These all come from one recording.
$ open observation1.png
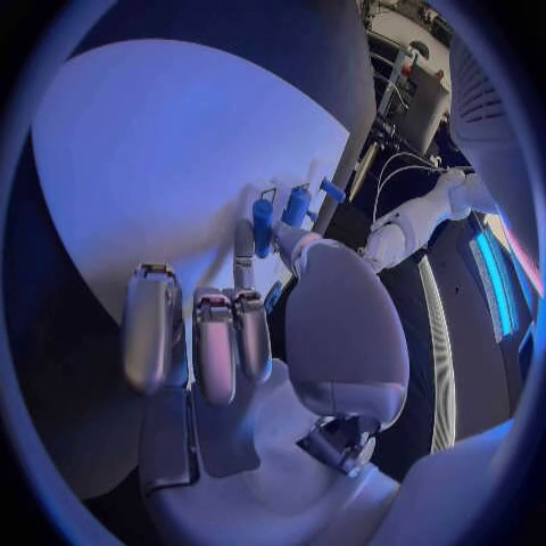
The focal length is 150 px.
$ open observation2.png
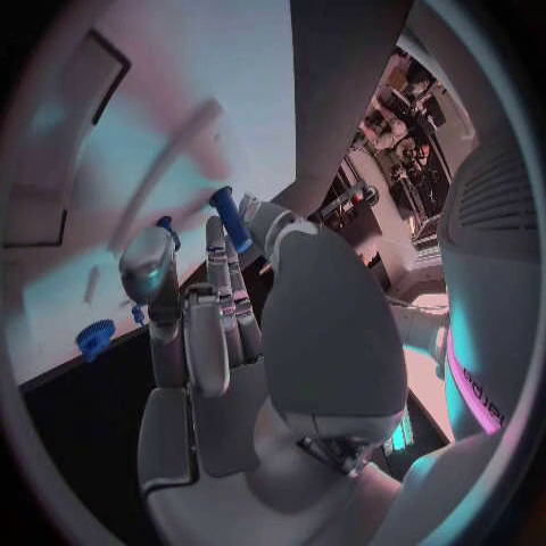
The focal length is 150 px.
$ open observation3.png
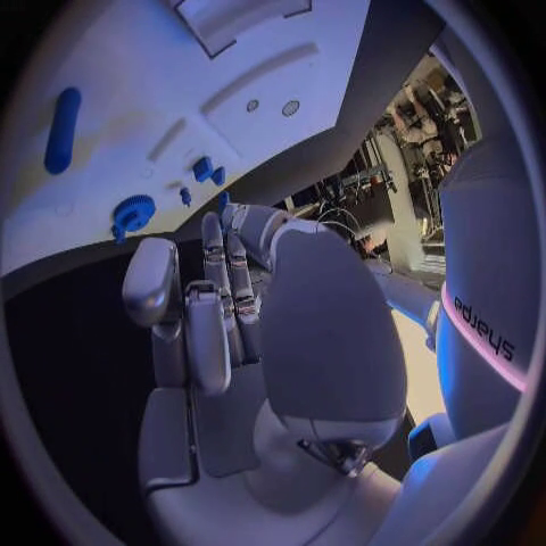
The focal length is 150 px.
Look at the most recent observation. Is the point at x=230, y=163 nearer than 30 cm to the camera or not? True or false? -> true
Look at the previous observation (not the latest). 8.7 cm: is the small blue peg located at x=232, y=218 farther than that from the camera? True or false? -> true
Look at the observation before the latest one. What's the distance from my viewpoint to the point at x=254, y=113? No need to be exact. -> Approximately 8 cm.
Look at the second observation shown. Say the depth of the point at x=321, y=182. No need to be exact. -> I'd say 32 cm.
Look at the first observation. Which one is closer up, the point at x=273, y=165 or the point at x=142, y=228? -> the point at x=142, y=228
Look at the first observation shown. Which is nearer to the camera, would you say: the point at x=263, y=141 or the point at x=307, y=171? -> I'd say the point at x=263, y=141.
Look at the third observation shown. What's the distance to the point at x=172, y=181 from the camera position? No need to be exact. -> It's roughly 16 cm from the lens.
